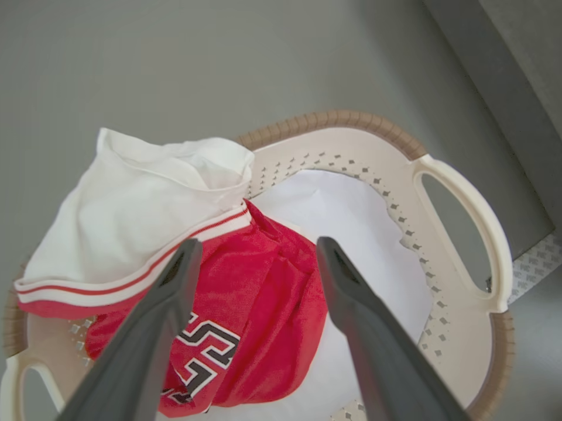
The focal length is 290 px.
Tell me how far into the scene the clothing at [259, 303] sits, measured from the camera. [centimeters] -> 22.5 centimeters.
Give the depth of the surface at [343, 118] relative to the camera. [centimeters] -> 20.0 centimeters.
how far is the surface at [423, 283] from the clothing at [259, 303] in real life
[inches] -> 5.6 inches.
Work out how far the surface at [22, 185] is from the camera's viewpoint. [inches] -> 11.6 inches.
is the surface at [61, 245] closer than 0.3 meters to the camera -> Yes.
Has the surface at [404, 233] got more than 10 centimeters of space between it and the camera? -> Yes.
